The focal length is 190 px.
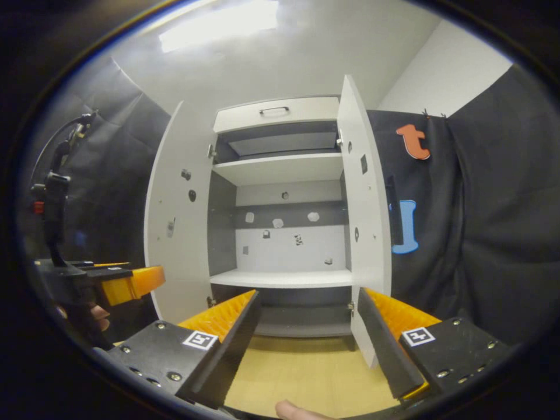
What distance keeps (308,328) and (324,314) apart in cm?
13.6

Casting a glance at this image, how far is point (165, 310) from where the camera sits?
32.7 centimetres

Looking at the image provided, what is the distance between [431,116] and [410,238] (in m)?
0.921

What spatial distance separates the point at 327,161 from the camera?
1.972 ft

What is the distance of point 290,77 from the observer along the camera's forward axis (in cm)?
144.3

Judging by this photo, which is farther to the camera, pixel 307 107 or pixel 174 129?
pixel 307 107

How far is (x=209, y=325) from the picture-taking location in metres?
0.089

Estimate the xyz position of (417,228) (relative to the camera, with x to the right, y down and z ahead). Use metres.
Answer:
(0.666, 0.104, 0.729)

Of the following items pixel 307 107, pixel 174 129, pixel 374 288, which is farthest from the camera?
pixel 307 107

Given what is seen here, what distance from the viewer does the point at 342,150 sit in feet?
1.753

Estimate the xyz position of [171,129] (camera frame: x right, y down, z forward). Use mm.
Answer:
(-304, -244, 404)

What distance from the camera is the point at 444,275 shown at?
64.5cm

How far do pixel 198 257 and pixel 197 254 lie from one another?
0.040 ft

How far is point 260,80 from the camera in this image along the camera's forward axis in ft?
4.893

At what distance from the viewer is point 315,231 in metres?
0.804

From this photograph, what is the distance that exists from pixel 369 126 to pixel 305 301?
827mm

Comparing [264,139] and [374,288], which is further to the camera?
[264,139]

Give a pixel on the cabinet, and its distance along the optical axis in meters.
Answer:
(283, 221), 0.836 meters
